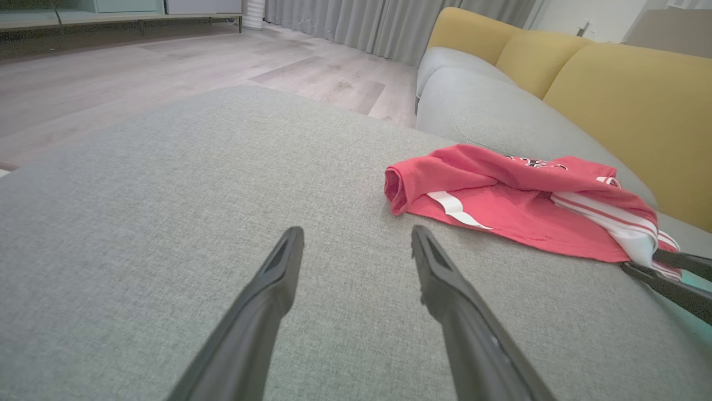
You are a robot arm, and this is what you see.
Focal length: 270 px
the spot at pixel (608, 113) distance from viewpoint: 93.1 cm
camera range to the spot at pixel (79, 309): 14.0 cm
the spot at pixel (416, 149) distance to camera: 35.5 cm
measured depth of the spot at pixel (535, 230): 25.7 cm
